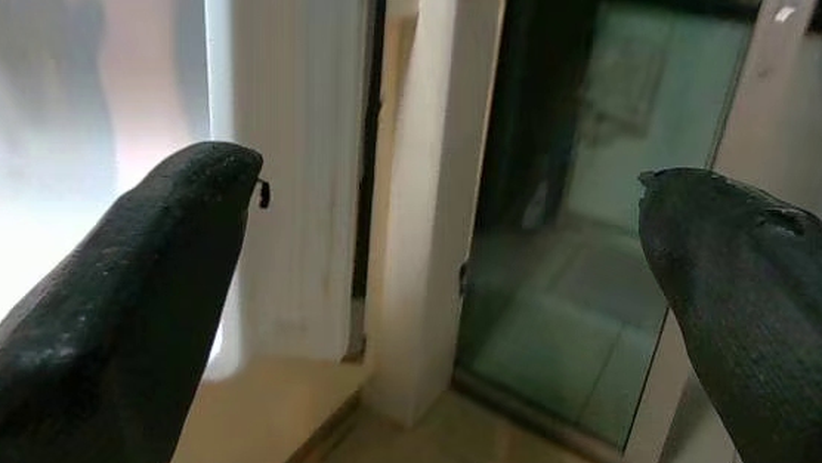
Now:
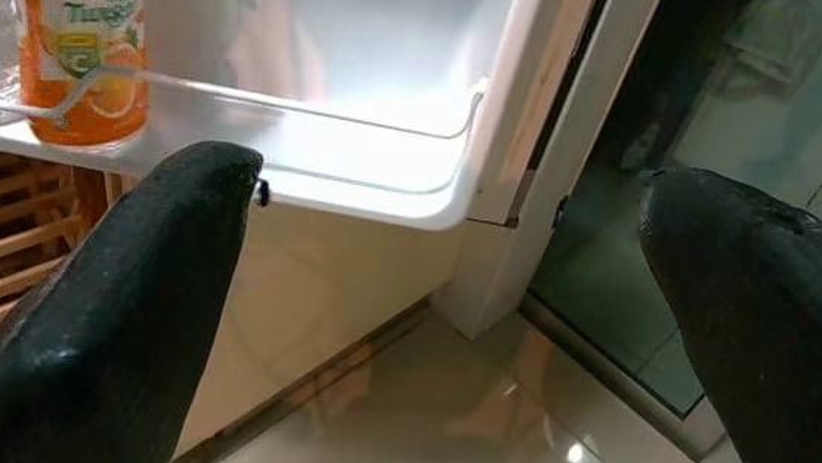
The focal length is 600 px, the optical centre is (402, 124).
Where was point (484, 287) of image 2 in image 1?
[413, 368]
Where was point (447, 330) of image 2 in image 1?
[386, 423]
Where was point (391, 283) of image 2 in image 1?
[319, 382]
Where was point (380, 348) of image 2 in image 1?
[321, 458]
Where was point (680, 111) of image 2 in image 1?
[558, 163]
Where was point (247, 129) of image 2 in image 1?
hidden
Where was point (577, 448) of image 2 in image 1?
out of view
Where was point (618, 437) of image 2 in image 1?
out of view
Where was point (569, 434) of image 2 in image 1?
out of view
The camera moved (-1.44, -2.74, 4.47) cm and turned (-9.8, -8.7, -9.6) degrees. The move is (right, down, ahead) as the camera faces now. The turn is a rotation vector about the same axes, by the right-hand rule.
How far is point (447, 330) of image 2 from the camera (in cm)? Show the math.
Same point in image 1: (386, 423)
Lens distortion: small
Without the rotation = (386, 423) rotated by (9.8, 8.7, 9.6) degrees = (437, 306)
Disparity in y = 306 - 330 = -24 px
Pixels from centre = 306 - 124 = 182 px
Depth = (focal length × move down - pixels from centre × move ahead) / disparity = (600 × (-2.74) - 182 × 4.47) / (-24) = (-1644 - 813.54) / (-24) = -2457.54 / (-24) = 102.4 cm
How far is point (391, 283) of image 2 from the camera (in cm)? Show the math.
Same point in image 1: (319, 382)
Lens distortion: small
Without the rotation = (319, 382) rotated by (9.8, 8.7, 9.6) degrees = (382, 257)
Disparity in y = 257 - 283 = -26 px
Pixels from centre = 257 - 124 = 133 px
Depth = (focal length × move down - pixels from centre × move ahead) / disparity = (600 × (-2.74) - 133 × 4.47) / (-26) = (-1644 - 594.51) / (-26) = -2238.51 / (-26) = 86.1 cm
